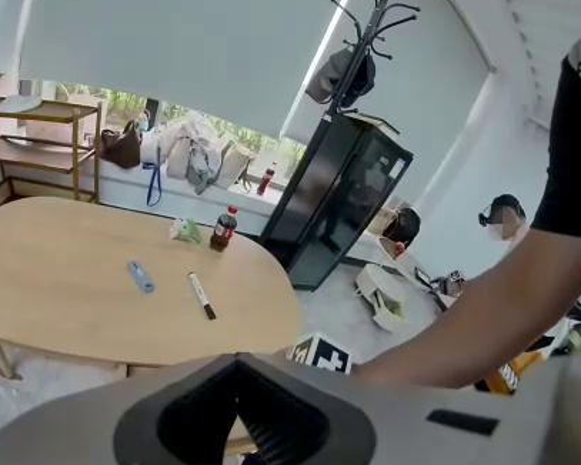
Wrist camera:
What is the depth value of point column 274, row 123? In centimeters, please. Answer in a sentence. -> The depth is 134.9 cm.
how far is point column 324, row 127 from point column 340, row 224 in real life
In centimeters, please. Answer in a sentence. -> It's about 51.9 cm.
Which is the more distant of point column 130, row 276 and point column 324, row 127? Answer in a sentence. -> I think point column 324, row 127.
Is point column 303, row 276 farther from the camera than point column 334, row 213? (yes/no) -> yes
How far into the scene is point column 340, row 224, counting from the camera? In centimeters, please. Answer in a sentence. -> I'd say 123.2 cm.
